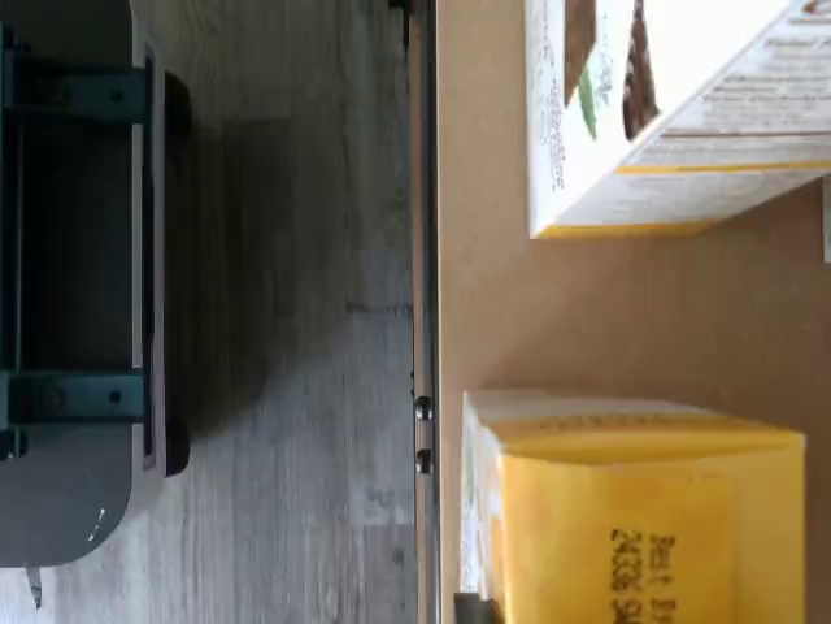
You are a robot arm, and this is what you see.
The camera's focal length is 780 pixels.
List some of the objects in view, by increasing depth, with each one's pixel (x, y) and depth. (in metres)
- white cardboard box: [648, 116], 0.126 m
- dark gray cart: [90, 108], 0.619 m

